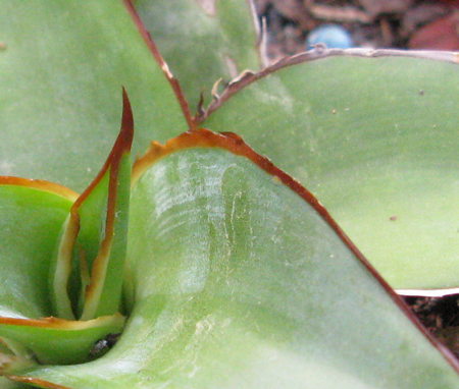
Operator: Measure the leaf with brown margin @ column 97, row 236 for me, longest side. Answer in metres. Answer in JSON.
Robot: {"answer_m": 0.05}
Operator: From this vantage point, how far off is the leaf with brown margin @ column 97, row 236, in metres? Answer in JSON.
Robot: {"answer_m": 0.18}
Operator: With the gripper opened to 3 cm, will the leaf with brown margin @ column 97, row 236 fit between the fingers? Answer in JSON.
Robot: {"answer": true}
